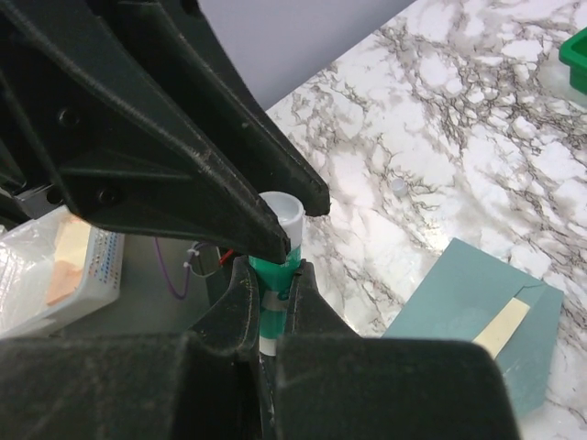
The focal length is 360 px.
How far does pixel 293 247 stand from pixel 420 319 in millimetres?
359

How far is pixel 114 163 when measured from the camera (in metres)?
0.116

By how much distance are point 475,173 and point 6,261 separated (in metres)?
0.995

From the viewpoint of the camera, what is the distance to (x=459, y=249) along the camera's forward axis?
442 millimetres

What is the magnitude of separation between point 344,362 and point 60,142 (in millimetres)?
118

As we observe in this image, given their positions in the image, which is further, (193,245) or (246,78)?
(246,78)

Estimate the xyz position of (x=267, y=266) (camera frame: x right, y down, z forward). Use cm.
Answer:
(-1.0, 1.5, 12.4)

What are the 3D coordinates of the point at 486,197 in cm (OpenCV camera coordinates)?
(24.3, -3.1, 45.6)

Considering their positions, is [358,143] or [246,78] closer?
[358,143]

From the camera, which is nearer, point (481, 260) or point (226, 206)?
point (226, 206)

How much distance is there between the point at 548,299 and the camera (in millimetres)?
373

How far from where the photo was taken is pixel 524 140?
0.465 meters

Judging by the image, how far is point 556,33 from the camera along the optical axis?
0.514 meters

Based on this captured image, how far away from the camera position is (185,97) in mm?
118

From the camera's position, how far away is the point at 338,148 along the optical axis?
0.619m

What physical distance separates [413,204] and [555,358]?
238 mm

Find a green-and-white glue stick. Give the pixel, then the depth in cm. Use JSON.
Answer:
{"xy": [272, 268], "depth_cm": 12.3}

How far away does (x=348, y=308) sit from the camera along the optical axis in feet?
1.572
